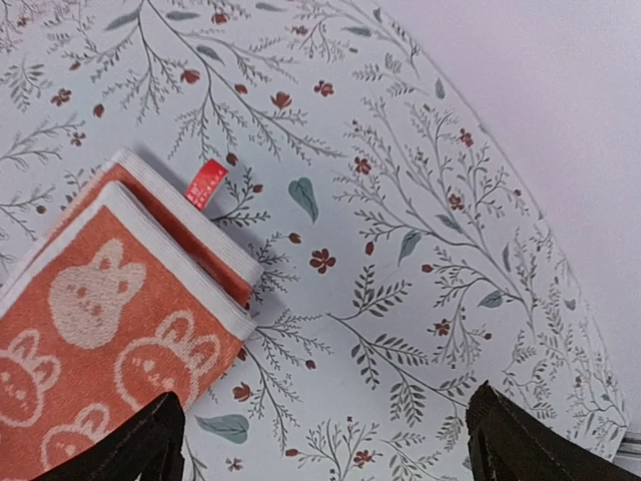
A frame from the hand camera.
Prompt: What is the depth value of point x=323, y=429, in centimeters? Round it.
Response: 20 centimeters.

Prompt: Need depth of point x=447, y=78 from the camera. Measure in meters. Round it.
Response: About 0.32 meters.

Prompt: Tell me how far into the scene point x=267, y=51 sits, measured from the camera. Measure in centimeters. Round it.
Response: 26 centimeters from the camera.

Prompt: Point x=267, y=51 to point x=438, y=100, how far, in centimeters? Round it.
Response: Roughly 17 centimeters.

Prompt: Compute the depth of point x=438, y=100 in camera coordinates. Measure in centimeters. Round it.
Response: The depth is 30 centimeters.

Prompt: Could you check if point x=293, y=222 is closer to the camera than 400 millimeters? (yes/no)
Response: Yes

